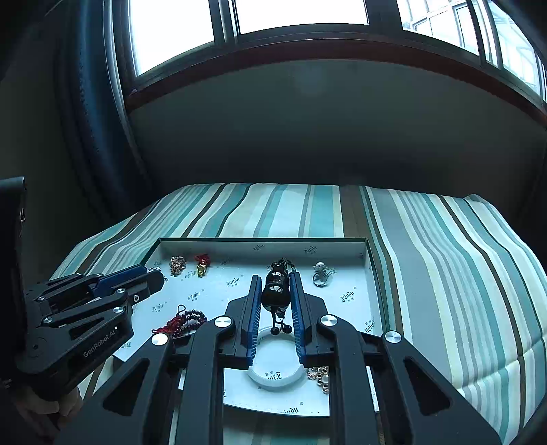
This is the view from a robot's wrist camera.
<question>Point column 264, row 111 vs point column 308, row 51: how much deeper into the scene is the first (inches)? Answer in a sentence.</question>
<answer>My estimate is 6.2 inches.</answer>
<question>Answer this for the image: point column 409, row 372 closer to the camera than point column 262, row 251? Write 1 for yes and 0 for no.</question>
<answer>1</answer>
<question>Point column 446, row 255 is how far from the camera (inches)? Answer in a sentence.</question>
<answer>Point column 446, row 255 sits about 9.8 inches away.</answer>
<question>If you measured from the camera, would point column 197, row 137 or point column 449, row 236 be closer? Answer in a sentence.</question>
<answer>Point column 449, row 236 is closer.</answer>
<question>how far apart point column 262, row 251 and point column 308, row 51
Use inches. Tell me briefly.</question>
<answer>Roughly 23.5 inches.</answer>
